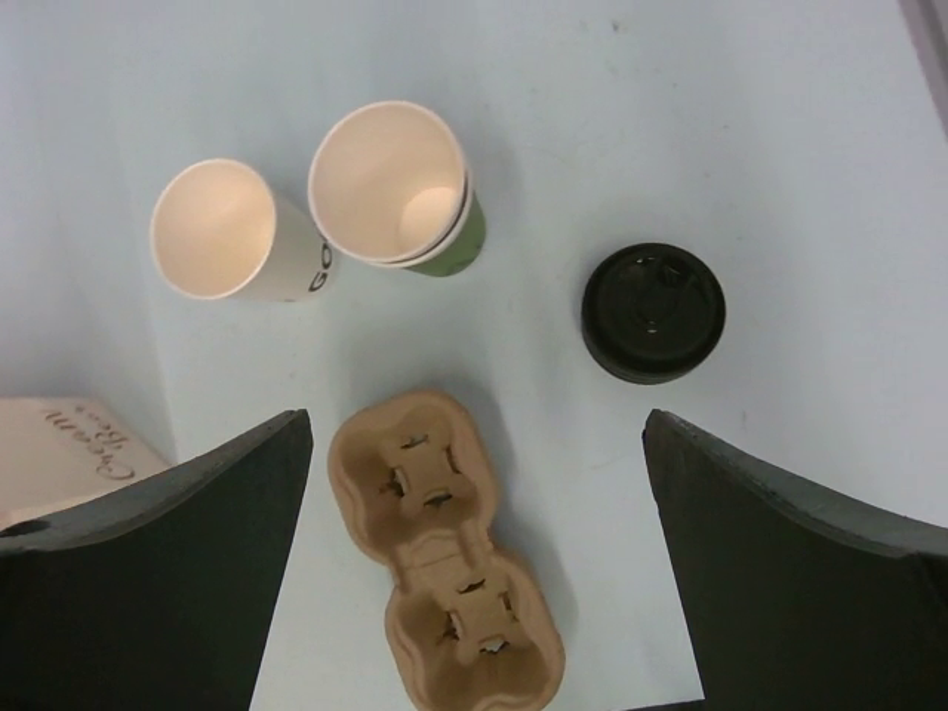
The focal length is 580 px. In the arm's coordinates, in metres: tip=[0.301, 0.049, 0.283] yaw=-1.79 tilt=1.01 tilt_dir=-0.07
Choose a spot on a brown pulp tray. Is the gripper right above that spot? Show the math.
Brown pulp tray: at (471, 636)
Going straight down, the gripper lands at: (574, 422)
Offset right in the picture: about -0.073 m
Offset up in the picture: about -0.147 m
Picture right, in the arm's axes = (cos(yaw), sin(yaw)) = (cos(-1.79), sin(-1.79)) = (-0.217, -0.976)
Picture up, in the arm's axes = (-sin(yaw), cos(yaw)) = (0.976, -0.217)
Move = offset right * picture right + offset up * picture up = -0.073 * (-0.217, -0.976) + (-0.147) * (0.976, -0.217) = (-0.128, 0.103) m
Target = tip + move = (0.301, 0.049) + (-0.128, 0.103) = (0.173, 0.152) m
Length of the move = sqrt((-0.128)^2 + 0.103^2) = 0.164 m
Lined up (within 0.02 m)? 0.164 >= 0.02, so no
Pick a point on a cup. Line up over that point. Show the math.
Cup: at (228, 237)
Going straight down, the gripper lands at: (574, 422)
Offset right in the picture: about -0.238 m
Offset up in the picture: about 0.134 m
Picture right, in the arm's axes = (cos(yaw), sin(yaw)) = (cos(-1.79), sin(-1.79)) = (-0.217, -0.976)
Picture up, in the arm's axes = (-sin(yaw), cos(yaw)) = (0.976, -0.217)
Move = offset right * picture right + offset up * picture up = -0.238 * (-0.217, -0.976) + 0.134 * (0.976, -0.217) = (0.182, 0.203) m
Target = tip + move = (0.301, 0.049) + (0.182, 0.203) = (0.483, 0.252) m
Length of the move = sqrt(0.182^2 + 0.203^2) = 0.273 m
Lined up before the move (within 0.02 m)? 0.273 >= 0.02, so no
